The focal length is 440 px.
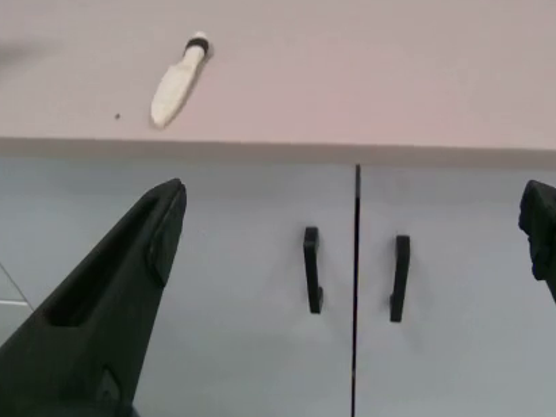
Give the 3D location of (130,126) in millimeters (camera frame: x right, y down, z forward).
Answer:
(-114, -64, 358)

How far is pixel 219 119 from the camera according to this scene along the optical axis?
13.84 inches

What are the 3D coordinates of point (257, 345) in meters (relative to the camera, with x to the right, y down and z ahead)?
(-0.023, 0.163, 0.532)

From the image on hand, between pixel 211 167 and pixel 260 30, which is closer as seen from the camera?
pixel 211 167

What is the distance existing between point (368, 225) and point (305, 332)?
181 mm

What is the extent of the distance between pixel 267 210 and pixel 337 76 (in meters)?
0.13

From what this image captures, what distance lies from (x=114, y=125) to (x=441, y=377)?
43.2cm

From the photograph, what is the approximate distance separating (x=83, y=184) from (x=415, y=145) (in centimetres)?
28.4

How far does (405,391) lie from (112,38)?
0.53 meters

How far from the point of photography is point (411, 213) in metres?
0.35

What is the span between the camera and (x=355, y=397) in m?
0.57

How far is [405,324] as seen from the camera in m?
0.45

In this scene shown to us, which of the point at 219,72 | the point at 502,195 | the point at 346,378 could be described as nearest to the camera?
the point at 502,195

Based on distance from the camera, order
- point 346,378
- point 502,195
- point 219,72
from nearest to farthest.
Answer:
point 502,195 < point 219,72 < point 346,378

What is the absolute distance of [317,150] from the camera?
32.4 centimetres

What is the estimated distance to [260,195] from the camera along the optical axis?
14.73 inches

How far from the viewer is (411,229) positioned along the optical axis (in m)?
0.36

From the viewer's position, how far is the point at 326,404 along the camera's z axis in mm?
592

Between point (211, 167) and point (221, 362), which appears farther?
point (221, 362)

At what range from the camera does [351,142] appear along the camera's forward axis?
0.32 metres

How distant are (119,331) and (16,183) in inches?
15.39

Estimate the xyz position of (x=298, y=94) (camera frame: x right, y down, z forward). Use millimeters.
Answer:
(17, -95, 369)

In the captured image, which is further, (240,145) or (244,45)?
(244,45)
